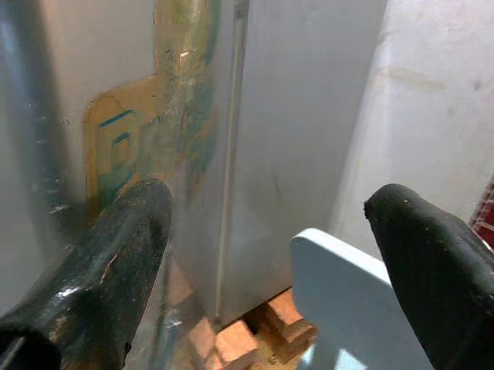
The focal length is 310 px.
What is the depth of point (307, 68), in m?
0.569
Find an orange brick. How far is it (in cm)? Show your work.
Position in the image: (235, 342)
Endpoints: (220, 355), (253, 338)
Size in the image = √((253 - 220)² + (355 - 338)²) = 37 px
Physical size ≈ 9.0 cm
Depth = focal length × physical size / size in the image = 310 × 9.0 / 37 = 75.4 cm
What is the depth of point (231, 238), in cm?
64.1
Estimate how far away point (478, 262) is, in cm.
6.2
